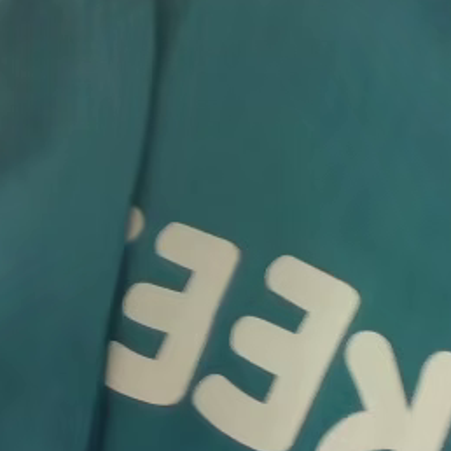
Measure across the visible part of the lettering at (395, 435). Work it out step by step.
True span: about 2.9 cm
Edges: (341, 419), (441, 449)
Apparent span = sqrt((441 - 341)^2 + (449 - 419)^2) = 104 px
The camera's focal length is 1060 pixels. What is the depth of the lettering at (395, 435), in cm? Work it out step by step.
Distance = focal length * true span / apparent span = 1060 * 2.9 / 104 = 29.6 cm
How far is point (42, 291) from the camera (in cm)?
33.7
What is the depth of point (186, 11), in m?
0.347
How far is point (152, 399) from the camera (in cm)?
31.1
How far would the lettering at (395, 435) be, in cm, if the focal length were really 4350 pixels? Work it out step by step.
Distance = focal length * true span / apparent span = 4350 * 2.9 / 104 = 121.3 cm
